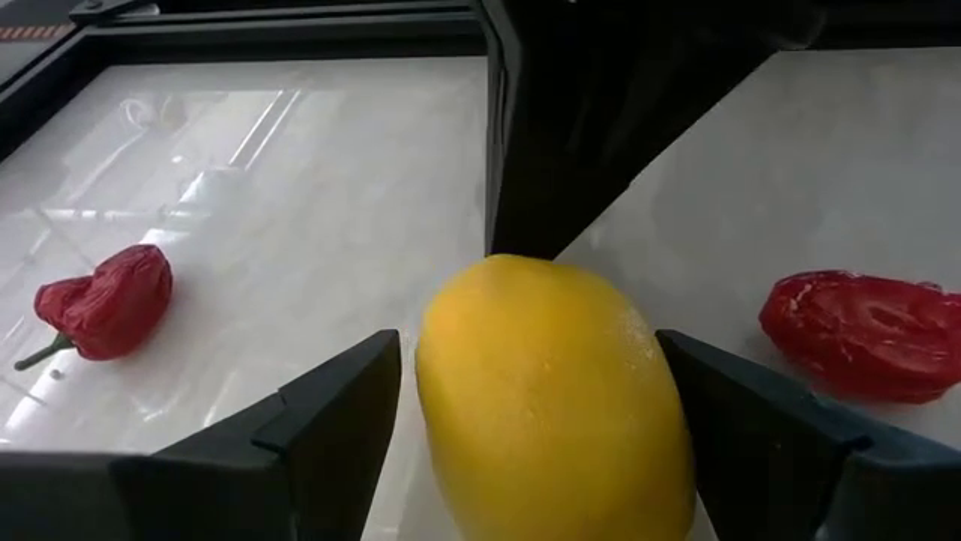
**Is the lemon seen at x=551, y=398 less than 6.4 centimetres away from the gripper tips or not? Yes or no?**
Yes

